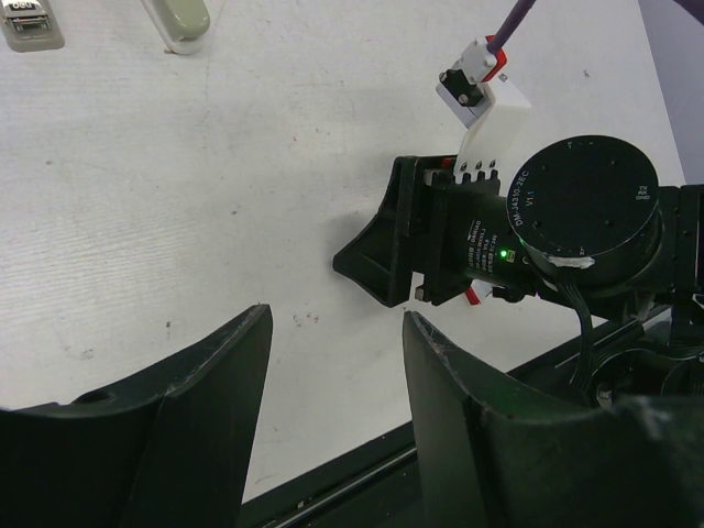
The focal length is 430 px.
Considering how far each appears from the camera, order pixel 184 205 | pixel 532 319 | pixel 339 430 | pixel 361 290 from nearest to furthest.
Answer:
pixel 184 205 < pixel 339 430 < pixel 361 290 < pixel 532 319

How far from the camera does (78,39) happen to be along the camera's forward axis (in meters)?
0.301

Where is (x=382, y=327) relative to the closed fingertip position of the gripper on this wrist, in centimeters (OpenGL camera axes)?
(3.4, -3.5, -23.8)

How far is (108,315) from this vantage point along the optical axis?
11.44 inches

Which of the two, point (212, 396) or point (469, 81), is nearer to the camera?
point (212, 396)

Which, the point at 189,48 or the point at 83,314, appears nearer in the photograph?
the point at 83,314

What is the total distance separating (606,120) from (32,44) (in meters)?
0.638

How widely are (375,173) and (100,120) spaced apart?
224 mm

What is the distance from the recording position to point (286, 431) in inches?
13.28

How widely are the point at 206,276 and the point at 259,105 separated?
0.149 m

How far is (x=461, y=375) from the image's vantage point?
0.289ft

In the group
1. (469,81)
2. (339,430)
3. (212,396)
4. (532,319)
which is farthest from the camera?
(532,319)

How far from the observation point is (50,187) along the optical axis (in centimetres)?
28.4

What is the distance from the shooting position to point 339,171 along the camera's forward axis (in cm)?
38.5

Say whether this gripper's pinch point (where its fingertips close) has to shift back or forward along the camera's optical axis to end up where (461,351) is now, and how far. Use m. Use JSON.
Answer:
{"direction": "back", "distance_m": 0.045}

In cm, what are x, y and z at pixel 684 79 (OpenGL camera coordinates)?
(51.6, 29.1, -65.9)

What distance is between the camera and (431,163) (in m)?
0.268

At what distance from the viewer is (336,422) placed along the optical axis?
0.357 meters

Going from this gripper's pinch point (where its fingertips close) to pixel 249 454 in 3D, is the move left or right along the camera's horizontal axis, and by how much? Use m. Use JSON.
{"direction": "left", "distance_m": 0.024}

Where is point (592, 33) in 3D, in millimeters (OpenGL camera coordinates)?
(336, 326, -591)

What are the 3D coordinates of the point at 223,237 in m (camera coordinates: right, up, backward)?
(-0.097, 0.024, -0.332)

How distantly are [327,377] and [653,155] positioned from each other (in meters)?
0.596

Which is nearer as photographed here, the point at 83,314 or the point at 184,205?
the point at 83,314

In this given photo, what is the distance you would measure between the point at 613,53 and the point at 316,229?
54.4 cm

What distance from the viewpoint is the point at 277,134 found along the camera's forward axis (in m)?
0.362

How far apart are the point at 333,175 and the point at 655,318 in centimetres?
47.4

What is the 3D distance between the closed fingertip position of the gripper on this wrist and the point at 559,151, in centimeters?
12.3
